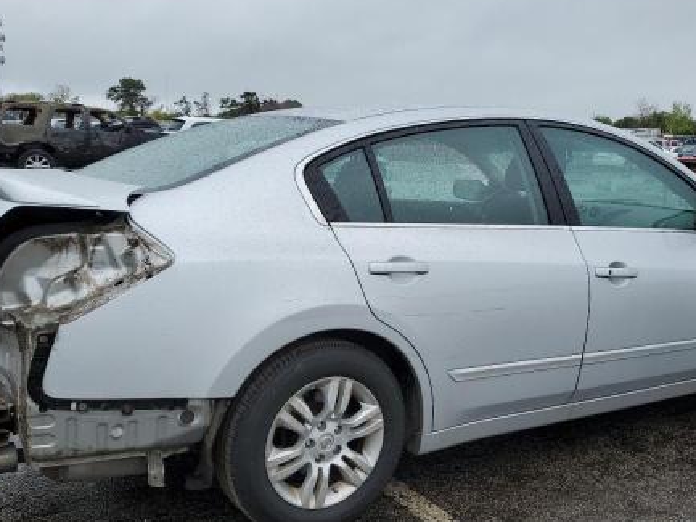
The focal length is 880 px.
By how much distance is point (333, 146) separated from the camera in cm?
337

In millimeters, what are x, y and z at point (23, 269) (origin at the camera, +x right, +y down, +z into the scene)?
(-1076, 29, 2996)

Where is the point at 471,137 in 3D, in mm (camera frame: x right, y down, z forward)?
(521, -519, 3728)

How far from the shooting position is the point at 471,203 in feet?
11.8

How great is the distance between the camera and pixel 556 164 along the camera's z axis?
3.85 meters

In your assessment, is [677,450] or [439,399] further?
[677,450]

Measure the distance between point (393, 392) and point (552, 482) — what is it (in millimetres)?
1023

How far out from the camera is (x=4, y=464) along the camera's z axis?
2954 millimetres

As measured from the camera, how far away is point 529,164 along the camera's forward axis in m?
3.80

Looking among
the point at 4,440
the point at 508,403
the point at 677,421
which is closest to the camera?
the point at 4,440

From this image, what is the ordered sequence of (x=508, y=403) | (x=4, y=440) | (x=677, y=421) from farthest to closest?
1. (x=677, y=421)
2. (x=508, y=403)
3. (x=4, y=440)

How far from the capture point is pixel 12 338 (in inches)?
117

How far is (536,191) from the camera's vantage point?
3.75 metres

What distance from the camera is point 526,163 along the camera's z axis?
3.80 meters

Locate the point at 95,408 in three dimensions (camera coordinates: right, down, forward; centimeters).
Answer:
(-81, 48, 286)

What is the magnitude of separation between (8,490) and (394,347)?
5.70 ft

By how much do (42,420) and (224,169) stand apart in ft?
3.50

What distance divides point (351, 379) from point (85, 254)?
3.30 ft

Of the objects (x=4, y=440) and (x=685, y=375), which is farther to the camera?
(x=685, y=375)

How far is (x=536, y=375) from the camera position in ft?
11.9

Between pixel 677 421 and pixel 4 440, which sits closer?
pixel 4 440

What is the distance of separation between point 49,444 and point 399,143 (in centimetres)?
170

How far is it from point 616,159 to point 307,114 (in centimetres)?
147
